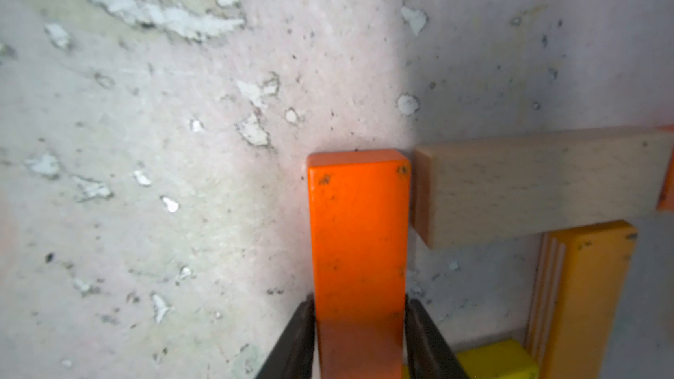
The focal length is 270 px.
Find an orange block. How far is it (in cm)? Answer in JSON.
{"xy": [371, 343], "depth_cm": 8.7}
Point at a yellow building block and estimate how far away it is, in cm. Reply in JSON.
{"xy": [500, 366], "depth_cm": 11.2}
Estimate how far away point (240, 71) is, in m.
0.073
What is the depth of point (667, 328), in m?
0.142
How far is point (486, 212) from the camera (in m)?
0.084
